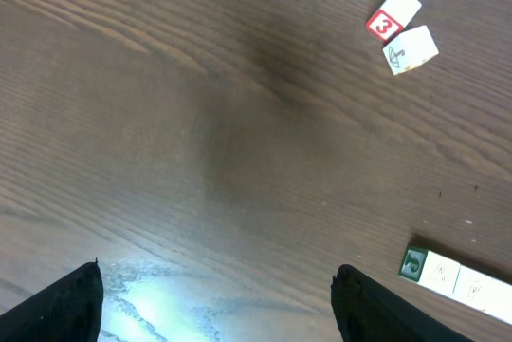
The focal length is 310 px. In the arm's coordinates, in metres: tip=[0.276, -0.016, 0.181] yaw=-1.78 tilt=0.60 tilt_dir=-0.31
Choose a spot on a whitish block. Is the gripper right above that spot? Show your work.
Whitish block: pixel (411, 48)
Where the gripper would land: (202, 236)
Error right in the picture ≈ 0.190 m
Error up in the picture ≈ 0.174 m
Picture right, in the arm's axes = (cos(yaw), sin(yaw)) = (cos(-1.78), sin(-1.78)) = (-0.208, -0.978)
Picture up, in the arm's axes = (-sin(yaw), cos(yaw)) = (0.978, -0.208)
Move = error right × picture right + error up × picture up = 0.190 × (-0.208, -0.978) + 0.174 × (0.978, -0.208) = (0.131, -0.222) m
New position = tip + move = (0.276, -0.016) + (0.131, -0.222) = (0.407, -0.238) m
Distance to move = √(0.131² + (-0.222)²) = 0.258 m
Lined up (within 0.02 m)? 0.258 ≥ 0.02, so no
